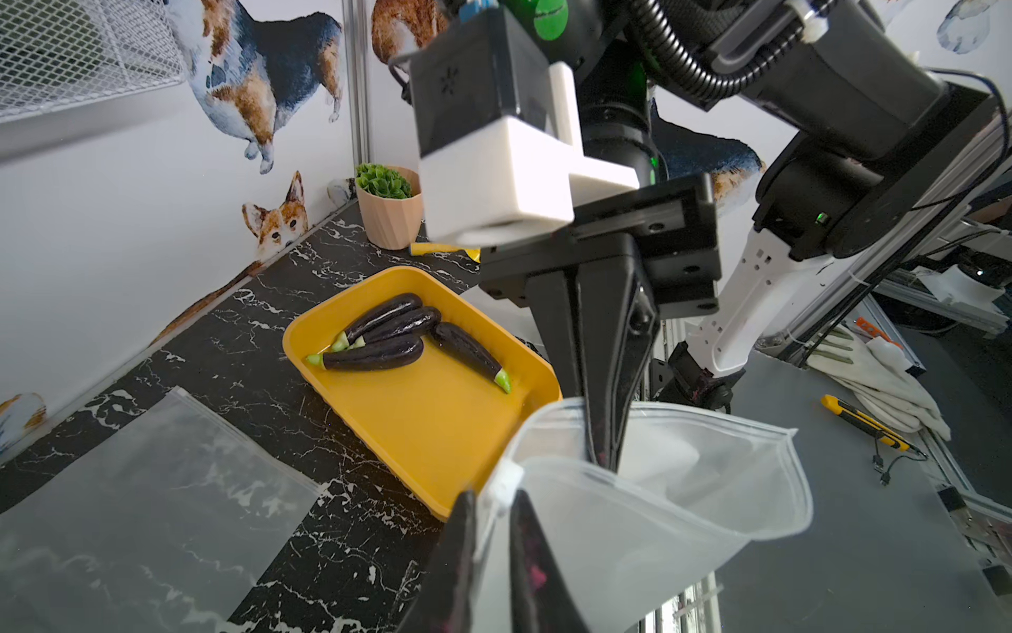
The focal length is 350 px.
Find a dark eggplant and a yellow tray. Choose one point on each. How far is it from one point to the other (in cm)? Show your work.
Dark eggplant: pixel (395, 352), depth ≈ 51.8 cm
Yellow tray: pixel (434, 418), depth ≈ 49.8 cm
Gap across the image ≈ 10.3 cm
Depth gap = 51.8 - 49.8 = 2.0 cm
Total distance = sqrt(gap across the image^2 + depth gap^2) = sqrt(10.3^2 + 2.0^2) = 10.5 cm
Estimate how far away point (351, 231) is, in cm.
75.8
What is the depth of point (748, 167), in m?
0.629
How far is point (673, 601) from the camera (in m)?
0.413
